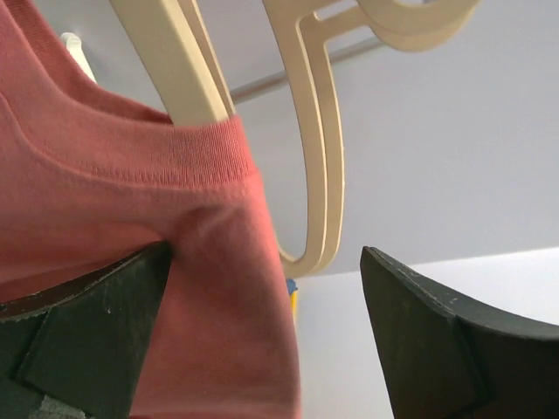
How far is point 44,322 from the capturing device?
71 millimetres

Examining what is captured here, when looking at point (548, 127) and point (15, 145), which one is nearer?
point (15, 145)

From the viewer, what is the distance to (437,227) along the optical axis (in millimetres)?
854

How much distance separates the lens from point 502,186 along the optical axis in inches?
28.65

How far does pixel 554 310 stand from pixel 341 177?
0.859 metres

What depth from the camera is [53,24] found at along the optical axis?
553 millimetres

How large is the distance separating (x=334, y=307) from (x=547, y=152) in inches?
25.71

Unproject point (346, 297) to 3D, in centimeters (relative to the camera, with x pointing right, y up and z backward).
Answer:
(20.5, -25.8, -102.9)

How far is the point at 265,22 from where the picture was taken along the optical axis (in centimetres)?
50.6

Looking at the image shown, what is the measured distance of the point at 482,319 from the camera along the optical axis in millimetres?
73

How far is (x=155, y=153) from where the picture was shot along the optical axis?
4.54 inches

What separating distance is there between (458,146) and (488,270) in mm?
426

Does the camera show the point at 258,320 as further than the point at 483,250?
No

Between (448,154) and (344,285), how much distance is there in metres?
0.524

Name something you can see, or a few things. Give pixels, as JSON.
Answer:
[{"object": "pale beige hanger", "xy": [170, 61]}]

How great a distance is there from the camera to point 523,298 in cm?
83.3

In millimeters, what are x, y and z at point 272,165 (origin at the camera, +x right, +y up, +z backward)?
(-13, 101, -743)

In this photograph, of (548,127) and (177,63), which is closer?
(177,63)
